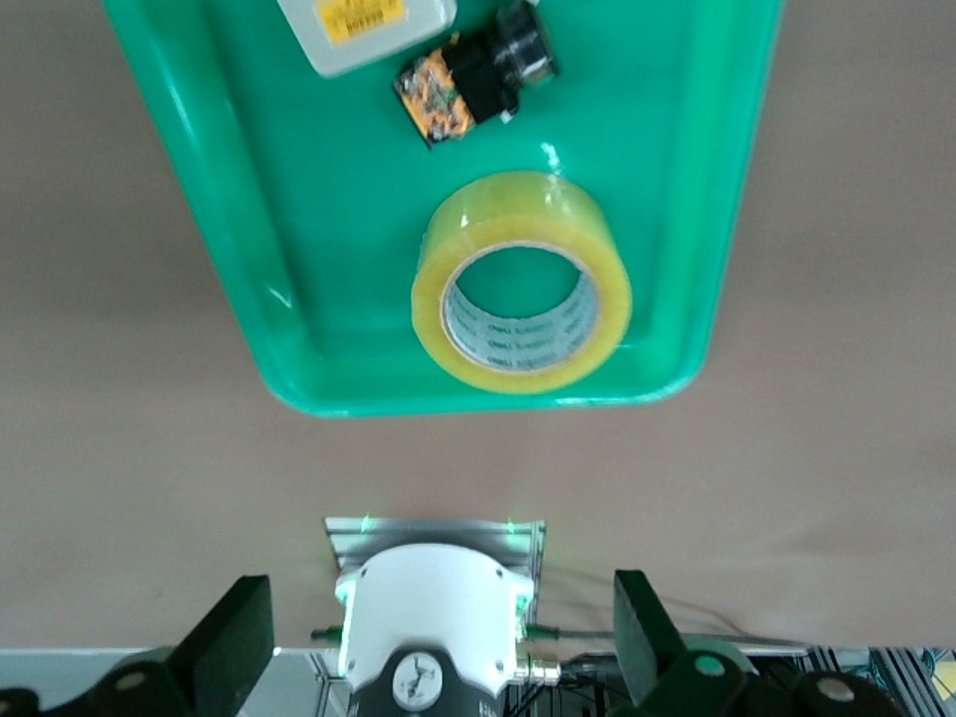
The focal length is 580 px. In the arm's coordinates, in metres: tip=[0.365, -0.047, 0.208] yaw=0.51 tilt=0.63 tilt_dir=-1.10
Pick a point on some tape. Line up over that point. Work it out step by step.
Tape: pixel (532, 209)
Going straight down, the gripper lands at: (470, 232)
Offset right in the picture ≈ 0.031 m
Offset up in the picture ≈ 0.033 m
Picture right, in the arm's axes = (cos(yaw), sin(yaw)) = (cos(0.51), sin(0.51)) = (0.873, 0.488)
Picture up, in the arm's axes = (-sin(yaw), cos(yaw)) = (-0.488, 0.873)
Move = offset right × picture right + offset up × picture up = 0.031 × (0.873, 0.488) + 0.033 × (-0.488, 0.873) = (0.011, 0.044) m
Goal = tip + move = (0.365, -0.047) + (0.011, 0.044) = (0.376, -0.003) m
Distance to move = √(0.011² + 0.044²) = 0.045 m
Lined up before moving (within 0.02 m)? 0.045 ≥ 0.02, so no
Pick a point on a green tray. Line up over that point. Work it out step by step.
Green tray: pixel (646, 120)
Going straight down, the gripper lands at: (470, 232)
Offset right in the picture ≈ 0.087 m
Offset up in the picture ≈ 0.059 m
Picture right, in the arm's axes = (cos(yaw), sin(yaw)) = (cos(0.51), sin(0.51)) = (0.873, 0.488)
Picture up, in the arm's axes = (-sin(yaw), cos(yaw)) = (-0.488, 0.873)
Move = offset right × picture right + offset up × picture up = 0.087 × (0.873, 0.488) + 0.059 × (-0.488, 0.873) = (0.047, 0.094) m
Goal = tip + move = (0.365, -0.047) + (0.047, 0.094) = (0.412, 0.047) m
Distance to move = √(0.047² + 0.094²) = 0.105 m
Lined up before moving (within 0.02 m)? 0.105 ≥ 0.02, so no
